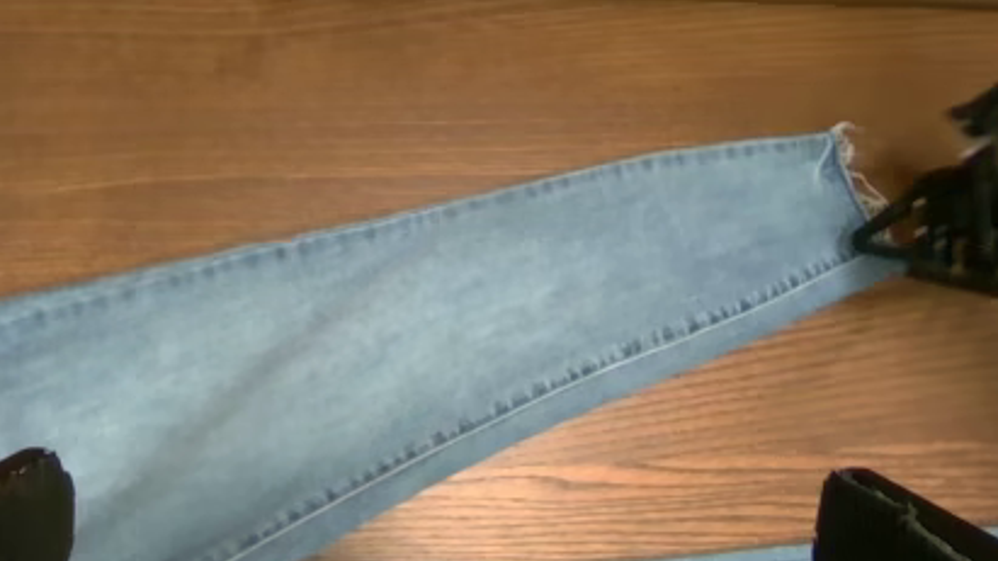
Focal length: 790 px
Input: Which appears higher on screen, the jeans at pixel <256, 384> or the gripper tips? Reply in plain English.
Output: In the frame, the jeans at pixel <256, 384> appears higher than the gripper tips.
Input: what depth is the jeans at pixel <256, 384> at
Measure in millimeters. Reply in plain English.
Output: Along the camera's viewing axis, the jeans at pixel <256, 384> are 518 millimetres out.
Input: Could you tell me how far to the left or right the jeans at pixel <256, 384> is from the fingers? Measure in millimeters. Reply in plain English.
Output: Relative to the jaws, the side-to-side position of the jeans at pixel <256, 384> is 127 millimetres to the left.
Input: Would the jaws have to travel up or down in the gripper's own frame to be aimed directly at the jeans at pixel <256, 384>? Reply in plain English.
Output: For pointing at the jeans at pixel <256, 384>, the required vertical shift in the gripper's own frame is down.
